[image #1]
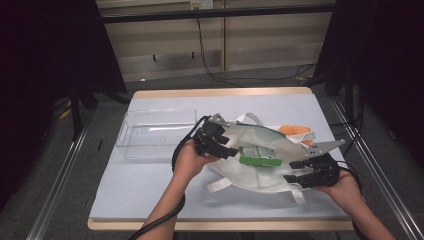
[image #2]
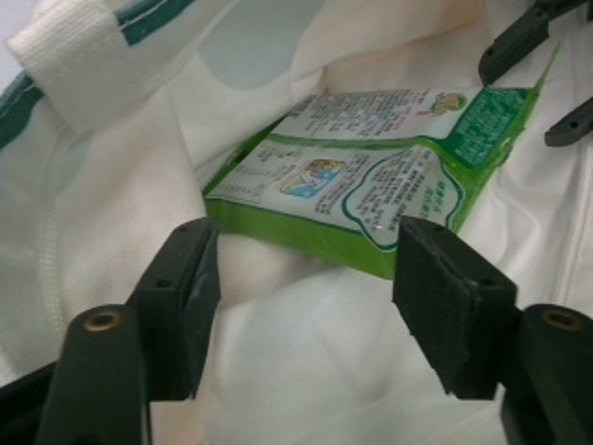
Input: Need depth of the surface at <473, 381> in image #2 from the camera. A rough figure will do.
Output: That's 7 cm.
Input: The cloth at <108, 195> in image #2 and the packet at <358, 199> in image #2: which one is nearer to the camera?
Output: Closer: the cloth
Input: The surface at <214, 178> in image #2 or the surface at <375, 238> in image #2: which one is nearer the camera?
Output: That's the surface at <375, 238> in image #2.
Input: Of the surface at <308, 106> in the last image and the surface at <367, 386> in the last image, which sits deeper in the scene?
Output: The surface at <308, 106> in the last image is deeper.
